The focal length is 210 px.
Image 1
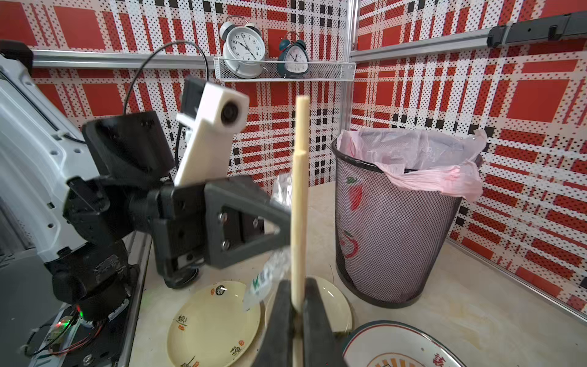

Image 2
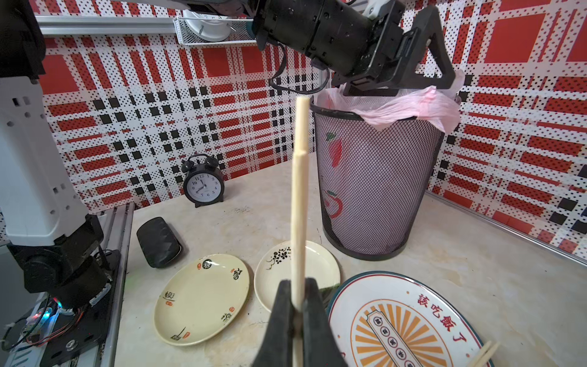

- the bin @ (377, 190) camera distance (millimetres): 330
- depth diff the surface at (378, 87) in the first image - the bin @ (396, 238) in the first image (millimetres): 383
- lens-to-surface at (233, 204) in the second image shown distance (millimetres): 592
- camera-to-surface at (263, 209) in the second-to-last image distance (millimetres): 157
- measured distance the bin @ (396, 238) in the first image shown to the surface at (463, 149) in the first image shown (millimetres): 181
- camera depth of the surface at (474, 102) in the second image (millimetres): 471
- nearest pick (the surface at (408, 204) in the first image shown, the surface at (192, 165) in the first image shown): surface at (192, 165) in the first image shown
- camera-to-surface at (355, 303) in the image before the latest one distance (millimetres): 402
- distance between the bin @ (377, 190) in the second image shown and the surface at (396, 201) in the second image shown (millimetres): 39
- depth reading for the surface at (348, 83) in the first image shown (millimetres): 799
